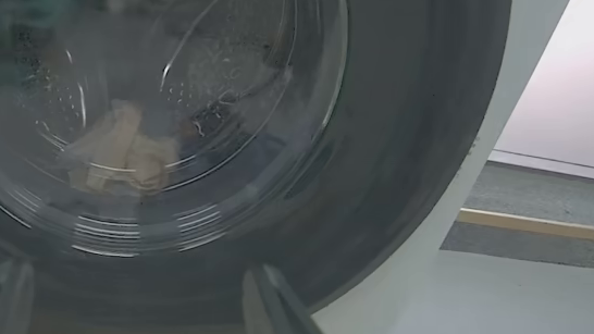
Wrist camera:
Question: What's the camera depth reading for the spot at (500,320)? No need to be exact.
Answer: about 46 in

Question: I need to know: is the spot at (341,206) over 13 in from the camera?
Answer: yes

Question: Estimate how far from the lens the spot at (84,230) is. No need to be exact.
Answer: about 18 in

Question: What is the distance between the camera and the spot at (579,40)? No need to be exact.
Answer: about 67 in

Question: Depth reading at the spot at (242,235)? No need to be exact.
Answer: about 19 in

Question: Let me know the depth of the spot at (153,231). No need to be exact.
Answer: about 18 in

